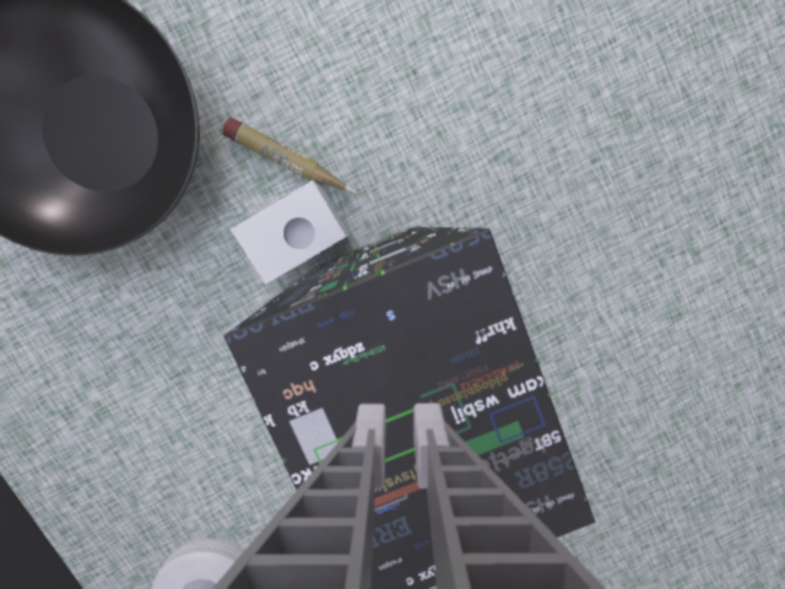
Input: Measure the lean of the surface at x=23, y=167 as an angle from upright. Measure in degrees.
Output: about 57 degrees
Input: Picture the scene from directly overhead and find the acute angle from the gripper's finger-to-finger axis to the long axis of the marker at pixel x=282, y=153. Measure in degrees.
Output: about 27 degrees
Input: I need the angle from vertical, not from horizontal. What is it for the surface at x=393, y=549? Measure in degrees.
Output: about 90 degrees
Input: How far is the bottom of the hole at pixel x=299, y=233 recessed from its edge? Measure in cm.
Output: about 1.2 cm
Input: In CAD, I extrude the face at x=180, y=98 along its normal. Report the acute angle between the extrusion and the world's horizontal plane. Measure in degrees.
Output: about 47 degrees
